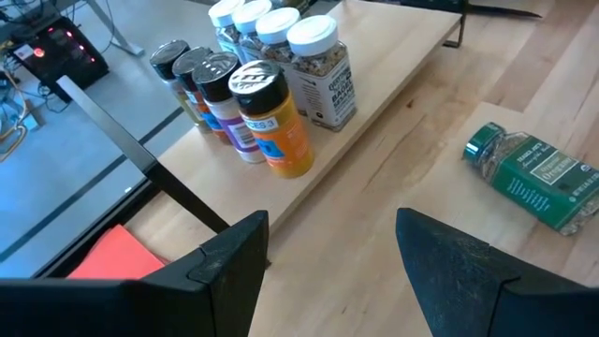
**Question:** Ranking the objects by how close they appear to the image's bottom edge, closest first, does the green-lidded jar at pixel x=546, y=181 rank above the black lid at pixel x=258, y=88? Return JSON.
**Answer:** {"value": "yes"}

**Question:** If someone who confuses left with right were asked to point at the object on the right here, which would they point at, the round green lid at pixel x=491, y=130 or the black lid at pixel x=258, y=88? Return JSON.
**Answer:** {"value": "the black lid"}

**Question:** Taking error as where the robot ended minus where it should be, in image x increasing rightward: if it should be at the round green lid at pixel x=491, y=130 but ended at the black lid at pixel x=258, y=88, is the error negative or positive? Return JSON.
**Answer:** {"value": "negative"}

**Question:** If the gripper ignored the item closer to the image's bottom edge, which of the round green lid at pixel x=491, y=130 or the green-lidded jar would it pick? Return JSON.
**Answer:** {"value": "the round green lid"}

**Question:** Turning the image 90 degrees counterclockwise, in which half would the green-lidded jar land, top or bottom? Return JSON.
**Answer:** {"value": "top"}

**Question:** After spinning the image a full circle, would the green-lidded jar lie left or right of centre? Return JSON.
**Answer:** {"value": "right"}

